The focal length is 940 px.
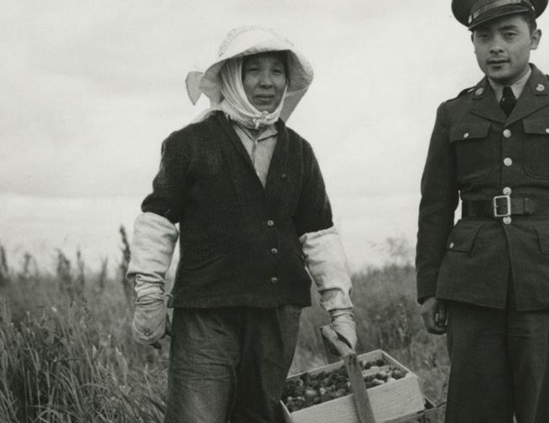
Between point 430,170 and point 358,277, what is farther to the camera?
point 358,277

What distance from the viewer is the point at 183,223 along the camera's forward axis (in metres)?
3.84

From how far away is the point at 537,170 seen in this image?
3.78 m

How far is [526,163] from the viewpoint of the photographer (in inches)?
149

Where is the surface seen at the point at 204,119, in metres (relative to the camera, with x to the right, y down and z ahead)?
(-0.28, -0.37, 3.88)

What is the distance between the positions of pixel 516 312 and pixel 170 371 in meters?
1.43

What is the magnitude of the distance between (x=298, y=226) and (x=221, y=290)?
494 millimetres

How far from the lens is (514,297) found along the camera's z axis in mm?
3704

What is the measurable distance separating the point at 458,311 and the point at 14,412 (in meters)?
2.23

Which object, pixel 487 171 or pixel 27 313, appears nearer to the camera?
pixel 487 171

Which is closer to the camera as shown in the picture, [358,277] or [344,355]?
[344,355]

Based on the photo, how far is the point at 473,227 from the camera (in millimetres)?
3852

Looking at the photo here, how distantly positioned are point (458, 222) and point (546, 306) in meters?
0.54

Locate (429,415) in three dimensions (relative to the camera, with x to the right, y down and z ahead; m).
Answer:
(0.62, 0.82, 3.70)

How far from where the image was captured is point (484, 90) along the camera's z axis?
3.96 meters

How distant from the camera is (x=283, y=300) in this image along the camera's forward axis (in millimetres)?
3758

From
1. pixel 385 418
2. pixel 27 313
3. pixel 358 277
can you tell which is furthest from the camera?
pixel 358 277

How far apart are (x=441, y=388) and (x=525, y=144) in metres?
2.11

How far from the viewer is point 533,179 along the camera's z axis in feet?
12.4

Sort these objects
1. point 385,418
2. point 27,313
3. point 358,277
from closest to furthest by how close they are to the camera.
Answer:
point 385,418 < point 27,313 < point 358,277

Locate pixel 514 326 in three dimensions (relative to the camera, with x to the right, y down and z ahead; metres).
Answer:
(0.98, 0.47, 3.75)

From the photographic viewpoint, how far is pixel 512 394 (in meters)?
3.83

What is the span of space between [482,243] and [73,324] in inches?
97.5
